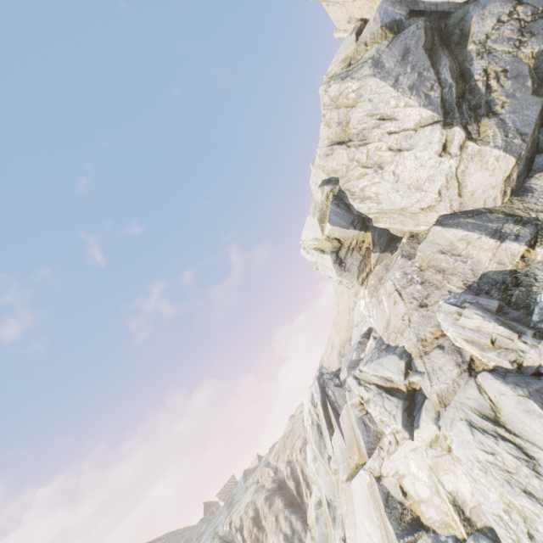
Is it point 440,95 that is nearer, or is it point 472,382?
point 472,382

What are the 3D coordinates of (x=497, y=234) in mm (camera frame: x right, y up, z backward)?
(11256, 1837, -13516)

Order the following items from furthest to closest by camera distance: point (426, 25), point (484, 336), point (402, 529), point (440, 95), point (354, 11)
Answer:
point (354, 11), point (426, 25), point (440, 95), point (402, 529), point (484, 336)

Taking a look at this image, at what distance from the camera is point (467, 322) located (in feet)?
40.5

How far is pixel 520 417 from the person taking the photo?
31.8ft

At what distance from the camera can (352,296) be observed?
54.0 meters

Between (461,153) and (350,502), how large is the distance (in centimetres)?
2142

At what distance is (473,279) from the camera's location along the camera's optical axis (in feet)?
46.6

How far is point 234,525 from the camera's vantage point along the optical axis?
32.5 meters

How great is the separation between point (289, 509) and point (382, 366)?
66.6 feet

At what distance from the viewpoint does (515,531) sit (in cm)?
873

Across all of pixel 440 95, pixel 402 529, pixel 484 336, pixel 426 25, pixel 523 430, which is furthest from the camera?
pixel 426 25

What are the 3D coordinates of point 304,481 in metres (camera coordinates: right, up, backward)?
(3.30, -21.20, -27.41)

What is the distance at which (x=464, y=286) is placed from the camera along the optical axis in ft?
47.5

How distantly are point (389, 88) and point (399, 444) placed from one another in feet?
68.1

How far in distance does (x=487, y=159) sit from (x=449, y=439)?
13733mm

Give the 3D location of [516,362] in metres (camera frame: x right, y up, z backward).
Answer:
(9.87, -3.68, -10.95)

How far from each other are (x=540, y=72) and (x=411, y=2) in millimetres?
9474

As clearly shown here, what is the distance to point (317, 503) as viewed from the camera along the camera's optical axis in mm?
22125

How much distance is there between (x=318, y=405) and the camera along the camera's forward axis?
2356 centimetres

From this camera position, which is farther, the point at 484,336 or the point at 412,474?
the point at 412,474

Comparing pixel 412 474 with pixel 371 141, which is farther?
pixel 371 141

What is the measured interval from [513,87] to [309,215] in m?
14.9
